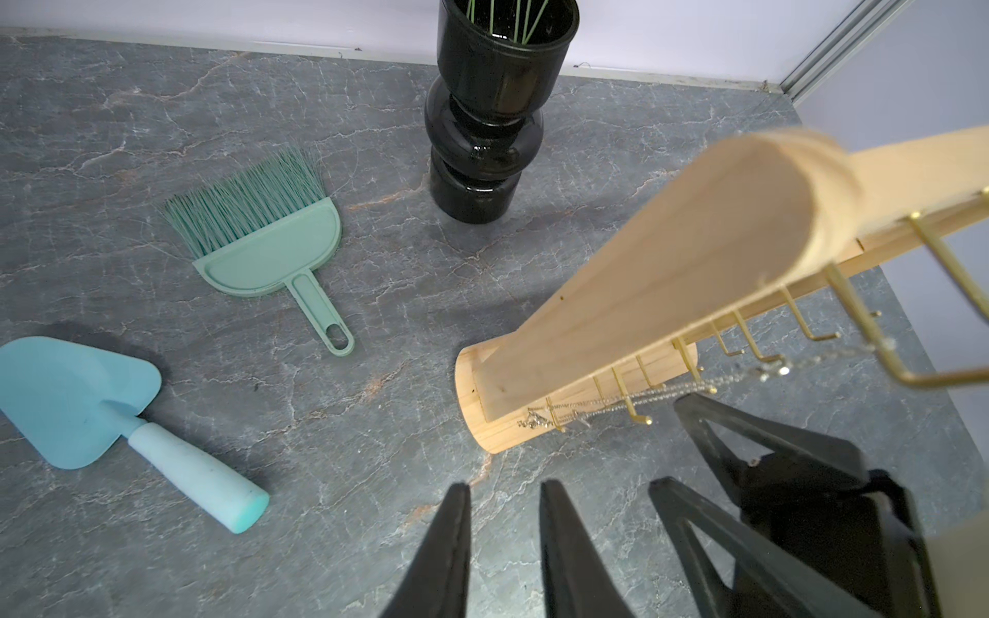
Input: So how far away from us is the green hand brush at (261, 235) in this picture?
Output: about 30.9cm
Input: Which way is the green hand brush at (261, 235) from the gripper, left or right?
Output: left
